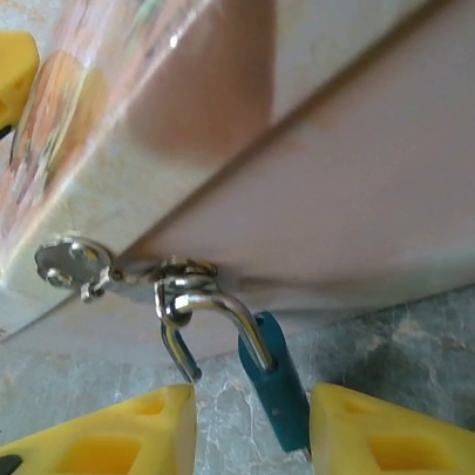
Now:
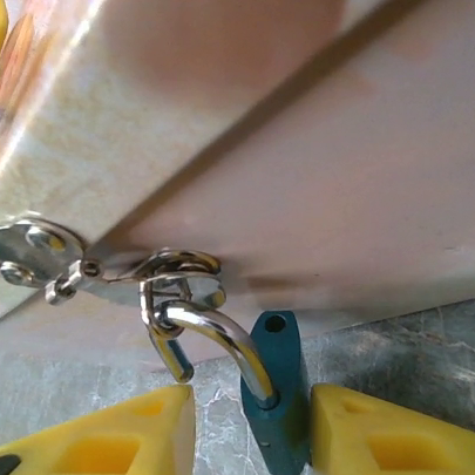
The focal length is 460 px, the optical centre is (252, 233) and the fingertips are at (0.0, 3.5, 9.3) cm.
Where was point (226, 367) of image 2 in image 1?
[233, 361]
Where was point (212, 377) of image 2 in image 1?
[221, 370]
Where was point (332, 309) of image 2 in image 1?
[314, 304]
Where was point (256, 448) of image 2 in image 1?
[259, 428]
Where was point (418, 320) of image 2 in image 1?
[390, 315]
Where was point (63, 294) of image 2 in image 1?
[95, 295]
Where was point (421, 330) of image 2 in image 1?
[392, 322]
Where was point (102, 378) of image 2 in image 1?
[123, 375]
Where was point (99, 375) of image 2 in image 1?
[120, 373]
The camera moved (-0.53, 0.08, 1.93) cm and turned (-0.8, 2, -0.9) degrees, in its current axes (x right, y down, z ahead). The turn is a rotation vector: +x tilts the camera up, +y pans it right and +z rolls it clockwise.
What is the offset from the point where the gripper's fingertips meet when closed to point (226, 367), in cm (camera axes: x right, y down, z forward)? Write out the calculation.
In image 1: (233, 361)
Lens distortion: small
Corrected for the turn = (233, 361) rotated by (0.8, -2, 0.9) degrees = (215, 354)
Disparity in y = 354 - 367 = -13 px
Pixels from centre = 354 - 233 = 121 px
Depth = (focal length * move down - pixels from centre * move ahead) / disparity = (460 * 0.08 - 121 * 1.93) / (-13) = (36.8 - 233.53) / (-13) = -196.73 / (-13) = 15.1 cm
Right of the camera = (x - centre x) * depth / focal length = (226 - 252) * 15.1 / 460 = -0.9 cm
Down from the camera = (y - centre y) * depth / focal length = (367 - 233) * 15.1 / 460 = 4.4 cm
From the fingertips = (right, down, depth) - fingertips = (-0.9, 4.4, 15.1) - (0.0, 3.5, 9.3) = (-0.9, 0.9, 5.8) cm
Is that point where the fingertips would close? no
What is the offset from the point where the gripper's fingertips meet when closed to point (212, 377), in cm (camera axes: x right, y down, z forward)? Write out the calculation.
In image 1: (221, 370)
Lens distortion: small
Corrected for the turn = (221, 370) rotated by (0.8, -2, 0.9) degrees = (203, 363)
Disparity in y = 363 - 377 = -14 px
Pixels from centre = 363 - 233 = 130 px
Depth = (focal length * move down - pixels from centre * move ahead) / disparity = (460 * 0.08 - 130 * 1.93) / (-14) = (36.8 - 250.9) / (-14) = -214.1 / (-14) = 15.3 cm
Right of the camera = (x - centre x) * depth / focal length = (212 - 252) * 15.3 / 460 = -1.3 cm
Down from the camera = (y - centre y) * depth / focal length = (377 - 233) * 15.3 / 460 = 4.8 cm
From the fingertips = (right, down, depth) - fingertips = (-1.3, 4.8, 15.3) - (0.0, 3.5, 9.3) = (-1.3, 1.3, 6.0) cm
Is that point where the fingertips would close? no
